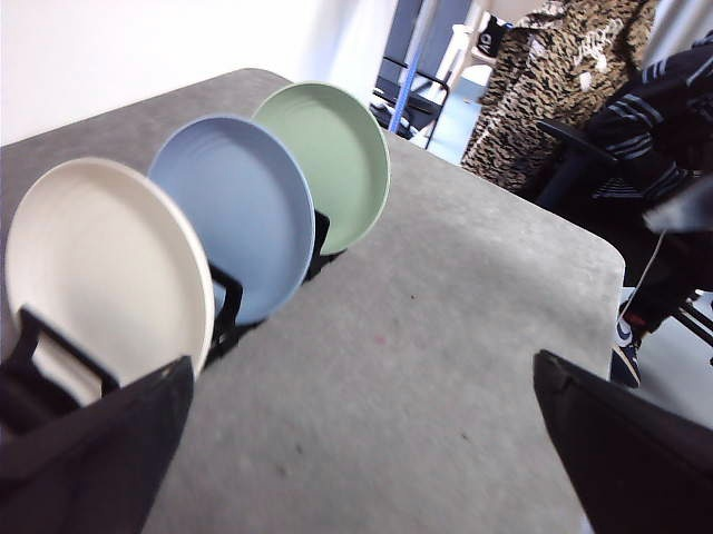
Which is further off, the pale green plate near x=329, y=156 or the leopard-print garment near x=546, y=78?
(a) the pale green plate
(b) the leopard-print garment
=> (b) the leopard-print garment
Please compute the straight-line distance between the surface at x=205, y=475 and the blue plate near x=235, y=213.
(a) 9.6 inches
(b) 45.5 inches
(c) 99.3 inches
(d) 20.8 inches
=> (a) 9.6 inches
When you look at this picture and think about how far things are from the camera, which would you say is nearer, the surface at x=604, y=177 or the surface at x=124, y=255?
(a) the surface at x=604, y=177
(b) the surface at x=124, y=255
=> (b) the surface at x=124, y=255
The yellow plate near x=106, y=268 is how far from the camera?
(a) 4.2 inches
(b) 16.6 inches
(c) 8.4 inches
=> (b) 16.6 inches
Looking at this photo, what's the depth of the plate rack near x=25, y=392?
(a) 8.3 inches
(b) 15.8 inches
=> (b) 15.8 inches
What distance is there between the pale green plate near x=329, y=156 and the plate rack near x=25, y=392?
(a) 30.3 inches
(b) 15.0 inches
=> (b) 15.0 inches
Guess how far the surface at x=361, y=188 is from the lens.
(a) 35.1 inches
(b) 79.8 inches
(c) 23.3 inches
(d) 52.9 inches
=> (c) 23.3 inches
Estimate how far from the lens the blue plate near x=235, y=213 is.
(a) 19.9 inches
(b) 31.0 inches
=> (a) 19.9 inches
